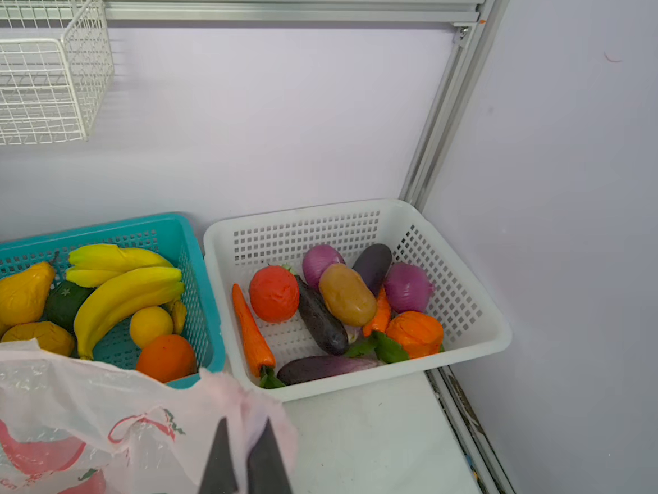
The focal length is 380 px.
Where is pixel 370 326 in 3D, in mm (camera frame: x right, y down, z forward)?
(50, 101, 561)

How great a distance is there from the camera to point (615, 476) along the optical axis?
17.32 inches

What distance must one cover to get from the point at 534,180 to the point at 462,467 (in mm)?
321

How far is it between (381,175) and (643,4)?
13.23 inches

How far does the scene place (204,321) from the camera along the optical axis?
44.3cm

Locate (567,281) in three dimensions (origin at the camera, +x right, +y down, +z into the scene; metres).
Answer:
(0.233, 0.030, 0.458)

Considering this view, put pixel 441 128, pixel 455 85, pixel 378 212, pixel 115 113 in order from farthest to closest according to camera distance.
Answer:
1. pixel 378 212
2. pixel 441 128
3. pixel 455 85
4. pixel 115 113

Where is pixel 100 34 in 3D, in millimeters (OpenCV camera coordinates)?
(-230, -203, 331)

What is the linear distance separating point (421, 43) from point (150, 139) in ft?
1.239

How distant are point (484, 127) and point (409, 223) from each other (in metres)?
0.177

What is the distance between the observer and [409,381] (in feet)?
1.864

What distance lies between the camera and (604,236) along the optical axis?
0.418 m

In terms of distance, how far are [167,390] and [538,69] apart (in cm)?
47.7

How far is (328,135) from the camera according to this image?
0.561 meters

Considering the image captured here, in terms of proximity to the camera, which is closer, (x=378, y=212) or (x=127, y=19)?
(x=127, y=19)

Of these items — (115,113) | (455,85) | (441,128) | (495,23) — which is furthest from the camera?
(441,128)

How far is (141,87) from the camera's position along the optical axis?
16.80 inches

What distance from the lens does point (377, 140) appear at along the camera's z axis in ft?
1.954

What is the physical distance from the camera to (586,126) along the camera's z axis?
0.420m

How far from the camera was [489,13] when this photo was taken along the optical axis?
490mm

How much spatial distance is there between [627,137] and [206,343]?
1.443ft

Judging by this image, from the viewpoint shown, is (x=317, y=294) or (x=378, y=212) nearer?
(x=317, y=294)

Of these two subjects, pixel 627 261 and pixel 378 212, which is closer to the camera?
pixel 627 261
